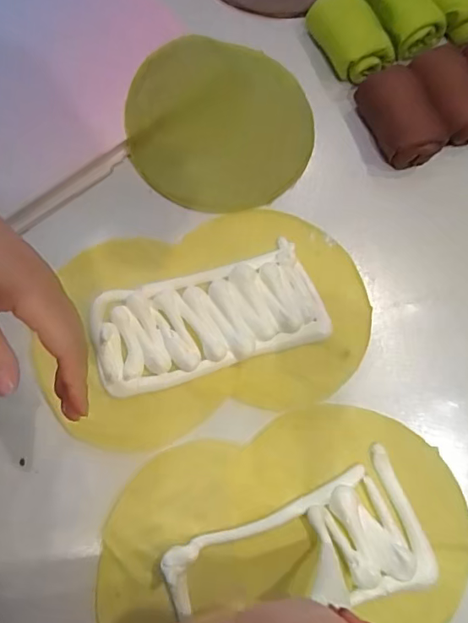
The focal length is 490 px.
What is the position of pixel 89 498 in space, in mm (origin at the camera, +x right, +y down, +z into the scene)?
(-128, 164, 443)

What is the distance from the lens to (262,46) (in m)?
0.58

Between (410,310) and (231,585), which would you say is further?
(410,310)

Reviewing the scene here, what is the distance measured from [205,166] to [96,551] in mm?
380

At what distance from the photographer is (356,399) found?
0.49 metres

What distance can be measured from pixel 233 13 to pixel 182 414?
48.1 centimetres

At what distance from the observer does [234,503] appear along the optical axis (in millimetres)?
450

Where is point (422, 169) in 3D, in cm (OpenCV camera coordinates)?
(20.8, -15.9, 54.6)

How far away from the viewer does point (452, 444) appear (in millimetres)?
528

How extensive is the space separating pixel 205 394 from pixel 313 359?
4.26 inches

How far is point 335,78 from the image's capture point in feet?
1.86

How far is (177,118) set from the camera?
510mm

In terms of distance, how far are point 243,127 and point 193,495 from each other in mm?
367

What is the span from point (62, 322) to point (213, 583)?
0.28m

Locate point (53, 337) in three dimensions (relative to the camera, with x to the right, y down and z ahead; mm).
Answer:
(-107, 15, 286)

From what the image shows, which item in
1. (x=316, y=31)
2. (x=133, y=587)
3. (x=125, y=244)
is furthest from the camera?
(x=316, y=31)

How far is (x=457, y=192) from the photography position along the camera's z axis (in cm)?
54.8

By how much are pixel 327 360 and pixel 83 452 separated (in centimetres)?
24.2

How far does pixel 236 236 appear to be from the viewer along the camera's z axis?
51.0cm

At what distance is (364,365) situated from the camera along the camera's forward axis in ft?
1.62

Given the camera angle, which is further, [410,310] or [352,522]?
[410,310]

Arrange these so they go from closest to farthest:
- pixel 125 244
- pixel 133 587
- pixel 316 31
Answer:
pixel 133 587, pixel 125 244, pixel 316 31

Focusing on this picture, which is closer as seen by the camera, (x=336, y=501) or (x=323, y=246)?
(x=336, y=501)
